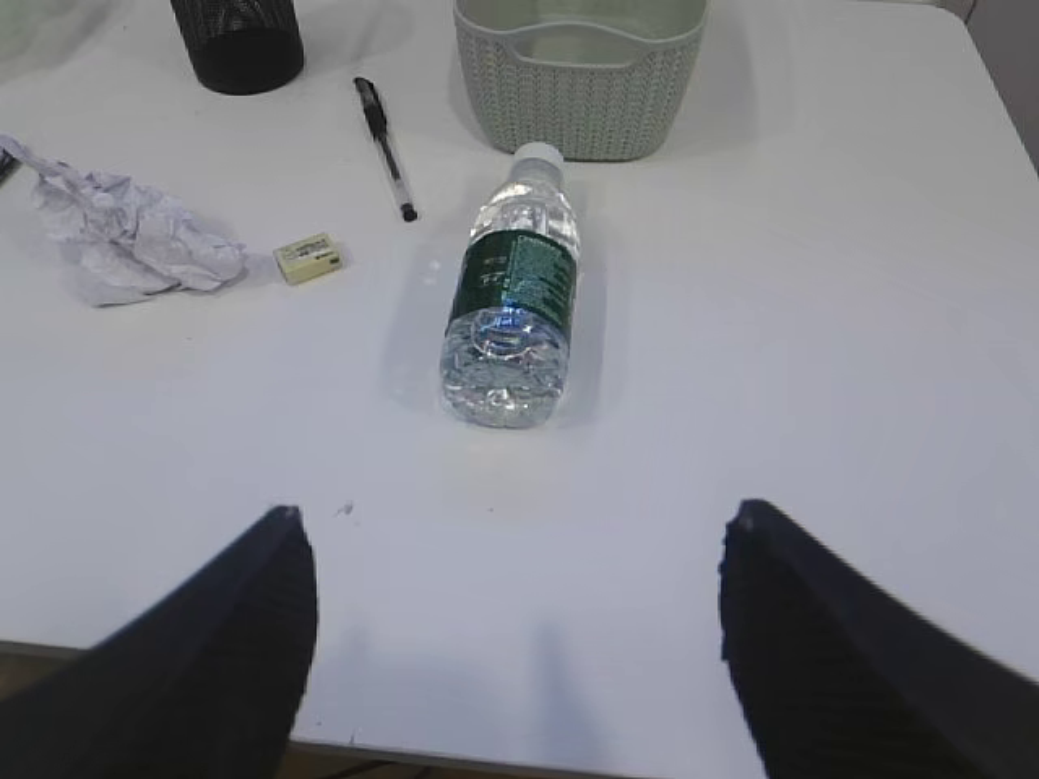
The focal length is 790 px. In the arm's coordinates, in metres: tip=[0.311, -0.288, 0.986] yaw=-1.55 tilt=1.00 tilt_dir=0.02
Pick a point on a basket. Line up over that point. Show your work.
Basket: at (577, 81)
Where the gripper would land: (505, 740)
Gap right in the image: about 0.043 m
Gap up in the image: about 0.340 m
Image right, in the arm's axes = (cos(yaw), sin(yaw)) = (cos(-1.55), sin(-1.55)) = (0.021, -1.000)
Image up, in the arm's axes = (-sin(yaw), cos(yaw)) = (1.000, 0.021)
Move = gap right * image right + gap up * image up = 0.043 * (0.021, -1.000) + 0.340 * (1.000, 0.021) = (0.341, -0.036) m
Target = tip + move = (0.311, -0.288) + (0.341, -0.036) = (0.652, -0.324) m
Distance to move = sqrt(0.341^2 + (-0.036)^2) = 0.343 m
Lined up already (within 0.02 m)? 0.343 >= 0.02, so no
